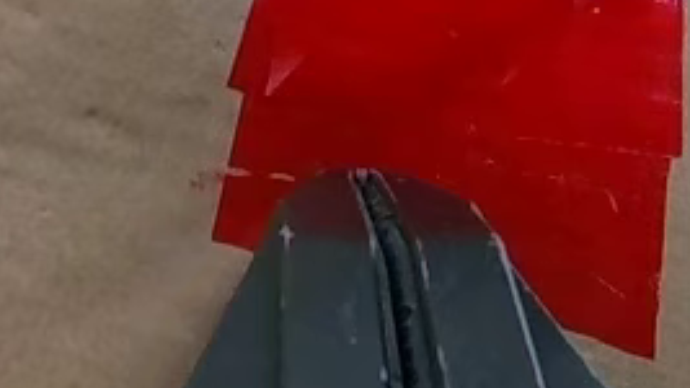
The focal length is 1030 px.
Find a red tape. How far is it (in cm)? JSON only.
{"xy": [463, 71], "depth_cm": 11.4}
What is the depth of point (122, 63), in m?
0.113
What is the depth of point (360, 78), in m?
0.113
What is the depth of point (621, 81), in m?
0.112
